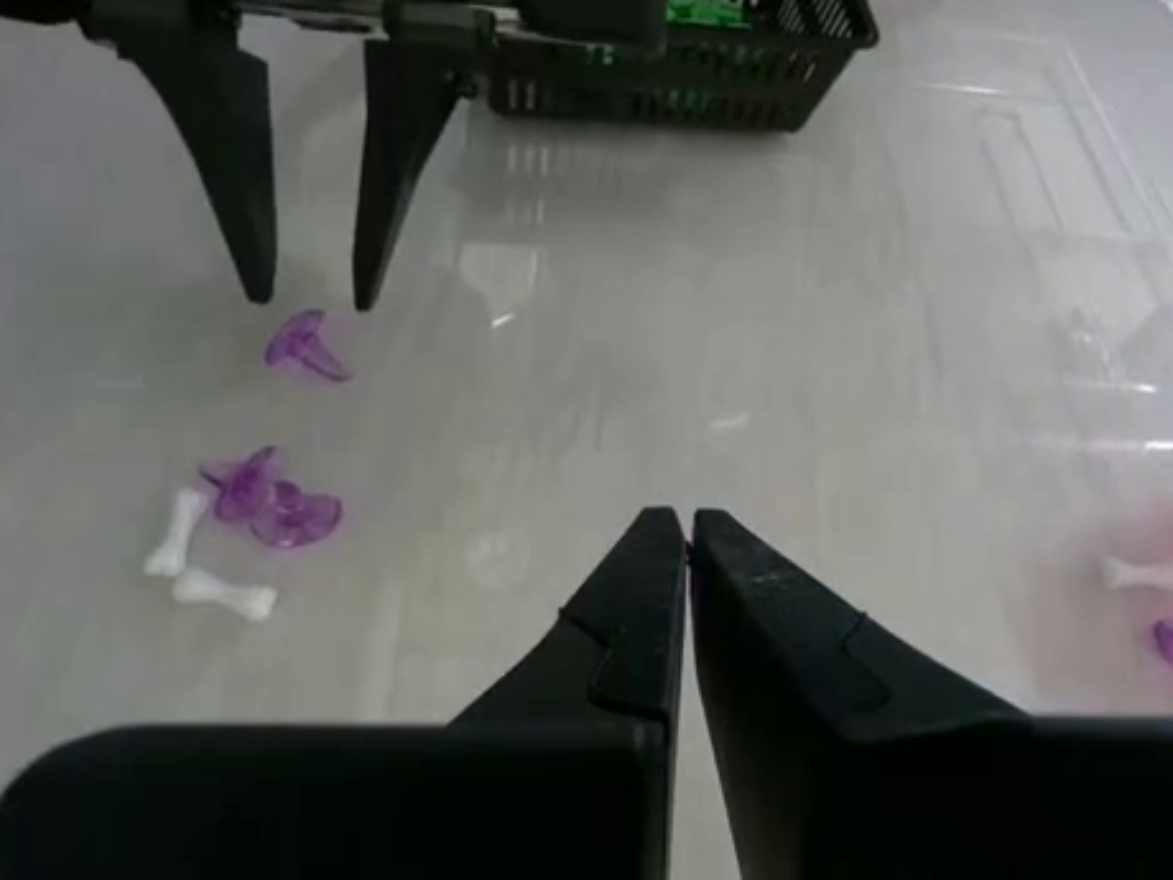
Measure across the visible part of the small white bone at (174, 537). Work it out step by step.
Real span ~ 2.3 cm
Endpoints: (161, 574), (193, 490)
Span in pixels = sqrt((193 - 161)**2 + (574 - 490)**2) = 90 px
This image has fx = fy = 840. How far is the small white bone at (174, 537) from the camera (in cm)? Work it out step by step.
Depth = focal length * real span / span in pixels = 840 * 2.3 / 90 = 21.5 cm
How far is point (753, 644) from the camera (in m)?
0.08
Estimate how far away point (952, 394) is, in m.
0.28
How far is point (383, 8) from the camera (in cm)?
21.1
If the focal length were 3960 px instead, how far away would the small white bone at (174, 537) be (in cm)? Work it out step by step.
Depth = focal length * real span / span in pixels = 3960 * 2.3 / 90 = 101.2 cm
